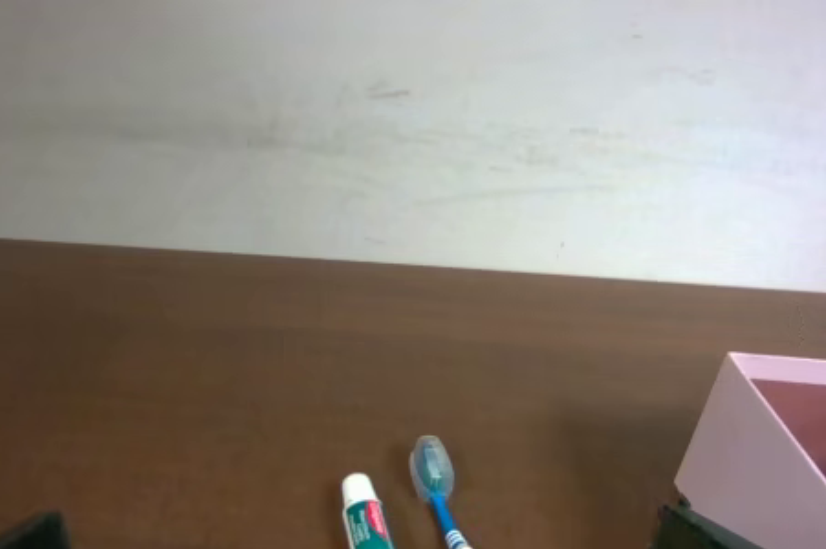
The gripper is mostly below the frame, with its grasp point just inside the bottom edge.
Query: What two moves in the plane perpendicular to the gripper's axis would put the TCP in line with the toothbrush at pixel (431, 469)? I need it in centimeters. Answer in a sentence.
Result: In the gripper frame, pointing the fingers straight at the toothbrush at pixel (431, 469) calls for a shift of 3.7 centimeters to the right and 14.1 centimeters down.
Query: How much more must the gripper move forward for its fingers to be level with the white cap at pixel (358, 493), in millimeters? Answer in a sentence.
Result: The fingertips would draw level with the white cap at pixel (358, 493) after a forward move of 169 millimeters.
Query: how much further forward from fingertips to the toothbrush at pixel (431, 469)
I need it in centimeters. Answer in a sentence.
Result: Depth-wise, along the approach, the toothbrush at pixel (431, 469) lies in front of the fingers by 19.1 centimeters.
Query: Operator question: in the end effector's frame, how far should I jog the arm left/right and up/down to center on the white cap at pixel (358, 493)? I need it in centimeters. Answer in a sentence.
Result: The sideways and vertical offset from the gripper's axis to the white cap at pixel (358, 493) is 0.3 centimeters to the left and 13.9 centimeters down.
